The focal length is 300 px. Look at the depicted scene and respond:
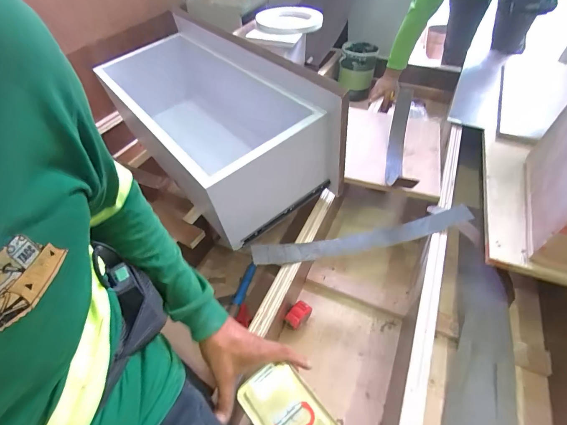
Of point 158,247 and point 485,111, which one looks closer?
point 158,247

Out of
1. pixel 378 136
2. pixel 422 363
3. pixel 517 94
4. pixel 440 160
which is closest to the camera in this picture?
pixel 422 363

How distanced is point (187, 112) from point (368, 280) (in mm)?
830

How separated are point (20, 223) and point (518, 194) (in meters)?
0.999

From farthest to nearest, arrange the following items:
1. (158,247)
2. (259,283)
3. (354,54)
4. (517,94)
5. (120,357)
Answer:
(517,94)
(354,54)
(259,283)
(158,247)
(120,357)

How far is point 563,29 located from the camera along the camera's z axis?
1.273 m

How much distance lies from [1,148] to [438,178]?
101.9 centimetres

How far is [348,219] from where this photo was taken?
101.2cm

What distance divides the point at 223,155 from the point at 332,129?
0.513 metres

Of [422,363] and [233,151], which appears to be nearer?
[422,363]

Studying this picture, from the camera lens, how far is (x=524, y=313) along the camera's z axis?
2.348ft

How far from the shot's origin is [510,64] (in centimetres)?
154.8

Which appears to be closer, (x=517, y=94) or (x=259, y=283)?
(x=259, y=283)

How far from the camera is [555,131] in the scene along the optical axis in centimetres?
79.4

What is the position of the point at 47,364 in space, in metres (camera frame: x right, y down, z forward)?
(-0.169, 0.109, 0.214)

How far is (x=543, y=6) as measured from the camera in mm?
1034

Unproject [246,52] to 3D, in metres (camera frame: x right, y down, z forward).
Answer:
(-0.091, -0.390, 0.753)

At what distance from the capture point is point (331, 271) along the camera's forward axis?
82.5 cm

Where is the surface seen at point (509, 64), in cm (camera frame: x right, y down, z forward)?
(112.6, -73.6, 154.8)

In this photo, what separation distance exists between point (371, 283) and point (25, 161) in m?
0.768

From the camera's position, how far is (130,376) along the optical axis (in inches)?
13.04

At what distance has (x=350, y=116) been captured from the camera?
110.6 cm

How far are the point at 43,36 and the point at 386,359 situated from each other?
2.519ft
